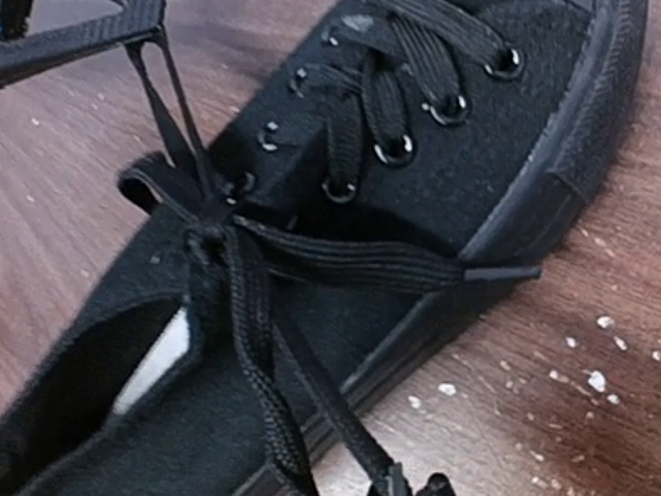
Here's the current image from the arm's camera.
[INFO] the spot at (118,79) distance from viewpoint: 25.5 centimetres.
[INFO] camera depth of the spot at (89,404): 14.8 centimetres.
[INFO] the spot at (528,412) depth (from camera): 13.8 centimetres.
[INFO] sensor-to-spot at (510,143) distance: 12.3 centimetres.
